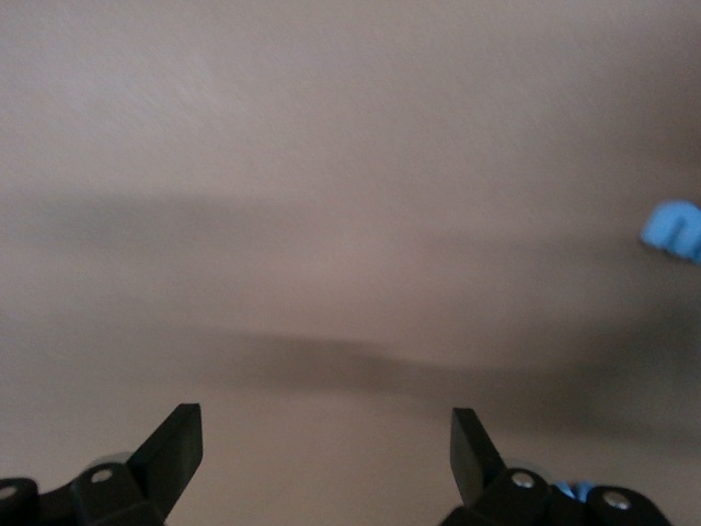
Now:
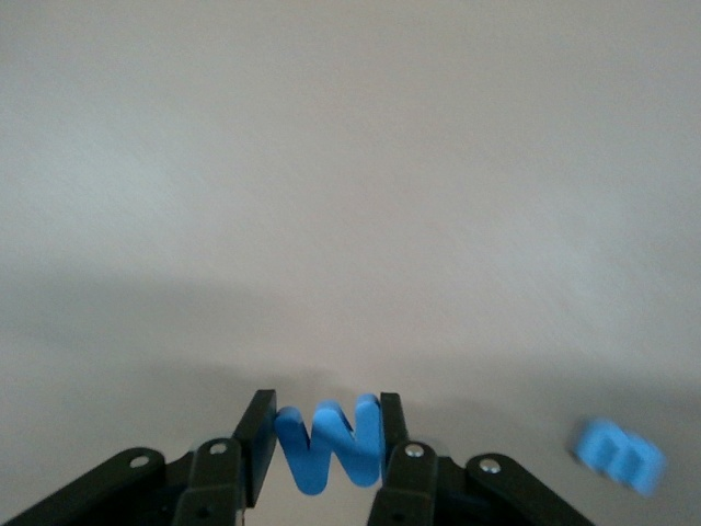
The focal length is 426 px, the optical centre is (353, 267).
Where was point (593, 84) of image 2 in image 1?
out of view
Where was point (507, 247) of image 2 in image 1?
[572, 20]
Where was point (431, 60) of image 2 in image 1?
out of view
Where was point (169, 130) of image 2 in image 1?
out of view
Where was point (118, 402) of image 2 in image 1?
[183, 237]
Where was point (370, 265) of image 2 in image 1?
[418, 62]
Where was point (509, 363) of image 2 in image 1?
[573, 154]
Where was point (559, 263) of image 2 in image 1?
[633, 32]
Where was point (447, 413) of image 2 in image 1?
[508, 213]
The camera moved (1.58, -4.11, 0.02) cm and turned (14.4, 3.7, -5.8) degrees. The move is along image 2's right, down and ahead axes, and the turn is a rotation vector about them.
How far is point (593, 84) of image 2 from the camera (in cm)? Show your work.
Same point in image 1: out of view, so can't triangulate
Depth by eye ≈ 22.4 cm
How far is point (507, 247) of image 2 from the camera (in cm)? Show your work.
Same point in image 1: (572, 20)
Lens distortion: small
With the camera's turn undone = (572, 20) rotated by (-14.4, -3.7, 5.8) degrees = (535, 170)
Shift in y = 170 - 247 = -77 px
Pixels from centre = 170 - 267 = -97 px
Depth = (focal length × move down - pixels from centre × move ahead) / shift = (426 × (-4.11) - (-97) × 0.02) / (-77) = (-1750.86 - (-1.94)) / (-77) = -1748.92 / (-77) = 22.7 cm
